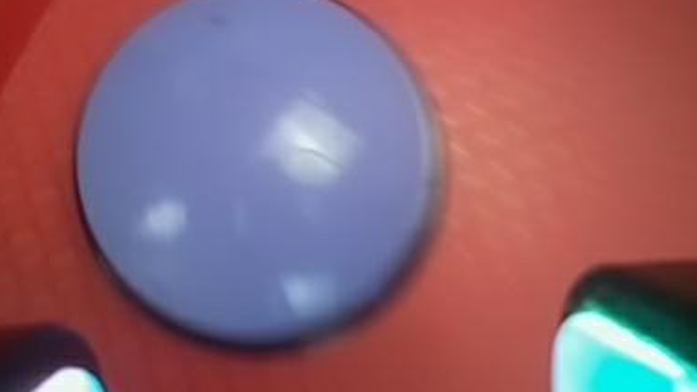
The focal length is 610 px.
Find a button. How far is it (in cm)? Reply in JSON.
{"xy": [257, 160], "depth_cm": 11.7}
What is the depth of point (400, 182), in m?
0.12
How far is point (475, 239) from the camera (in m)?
0.15
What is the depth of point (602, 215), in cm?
15.6
